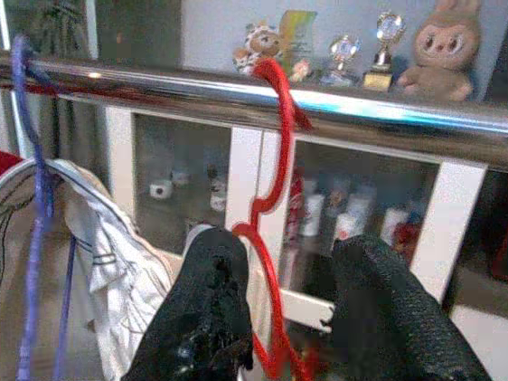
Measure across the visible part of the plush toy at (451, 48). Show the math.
True span ≈ 12.1 cm
Edge pixels: (414, 42), (475, 52)
Apparent span = sqrt((475 - 414)^2 + (52 - 42)^2) = 62 px
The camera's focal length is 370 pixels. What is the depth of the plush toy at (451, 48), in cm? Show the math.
Distance from the camera = focal length * true span / apparent span = 370 * 12.1 / 62 = 72.2 cm
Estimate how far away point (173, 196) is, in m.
0.948
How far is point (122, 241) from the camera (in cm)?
23.5
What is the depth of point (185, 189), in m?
0.951
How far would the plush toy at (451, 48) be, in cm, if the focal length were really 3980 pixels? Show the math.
Distance from the camera = focal length * true span / apparent span = 3980 * 12.1 / 62 = 776.7 cm
